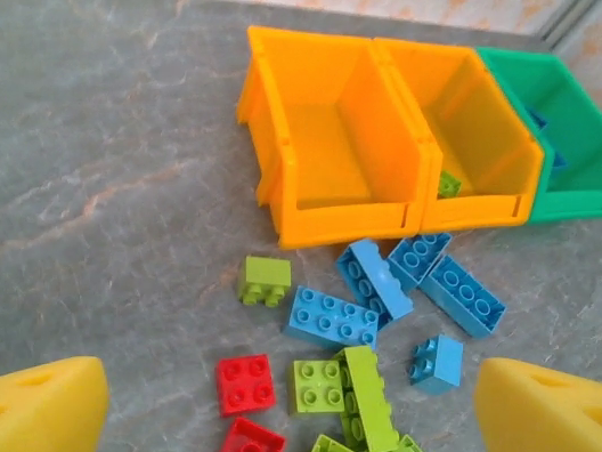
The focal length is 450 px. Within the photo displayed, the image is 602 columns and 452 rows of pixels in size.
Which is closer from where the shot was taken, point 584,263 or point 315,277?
point 315,277

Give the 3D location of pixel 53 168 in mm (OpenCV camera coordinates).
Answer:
(-188, -44, 330)

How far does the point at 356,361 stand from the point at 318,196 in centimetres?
15.1

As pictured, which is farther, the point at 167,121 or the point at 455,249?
the point at 455,249

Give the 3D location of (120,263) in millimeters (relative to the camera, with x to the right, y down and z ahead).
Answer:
(-126, 26, 309)

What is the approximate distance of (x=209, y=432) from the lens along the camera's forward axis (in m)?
0.27

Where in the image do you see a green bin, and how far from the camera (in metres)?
(575, 167), 0.485 metres

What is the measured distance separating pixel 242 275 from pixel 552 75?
42.2cm

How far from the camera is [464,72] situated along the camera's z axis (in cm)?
45.6

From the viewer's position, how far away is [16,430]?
0.06 metres

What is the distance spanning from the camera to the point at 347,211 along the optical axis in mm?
339

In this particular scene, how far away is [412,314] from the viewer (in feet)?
1.19

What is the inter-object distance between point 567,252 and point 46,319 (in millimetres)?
466

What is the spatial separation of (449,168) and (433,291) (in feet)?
0.52

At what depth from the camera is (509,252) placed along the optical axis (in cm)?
43.2

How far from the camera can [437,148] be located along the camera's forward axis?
353mm

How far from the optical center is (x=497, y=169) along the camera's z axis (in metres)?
0.43

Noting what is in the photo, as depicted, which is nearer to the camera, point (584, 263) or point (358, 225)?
point (358, 225)
